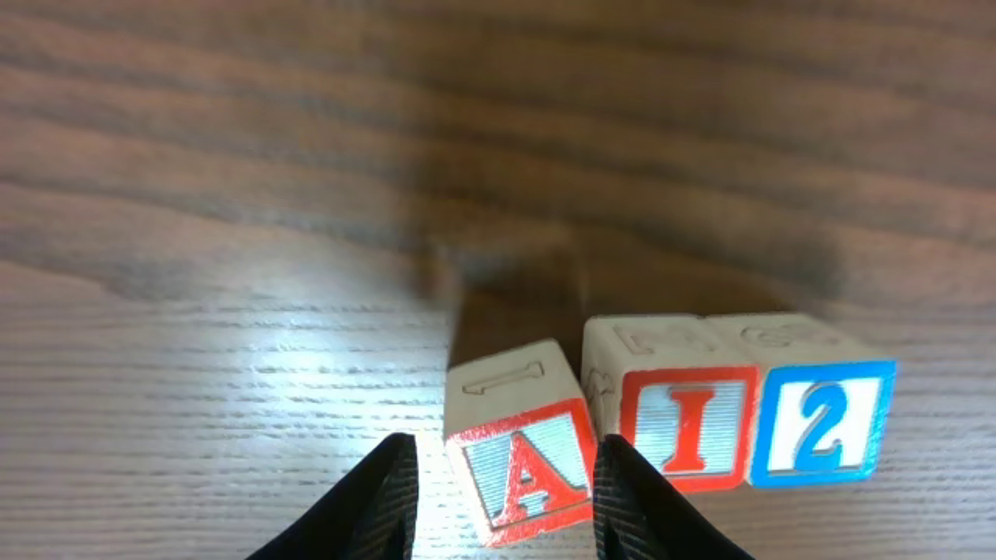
**After going 0.018 metres forward, am I still short of the block @ (517, 420)? Reply YES or NO.**
NO

**How far do the fingertips need to slide left or right to match up with the block @ (517, 420)? Report lengths in metres.**
0.004 right

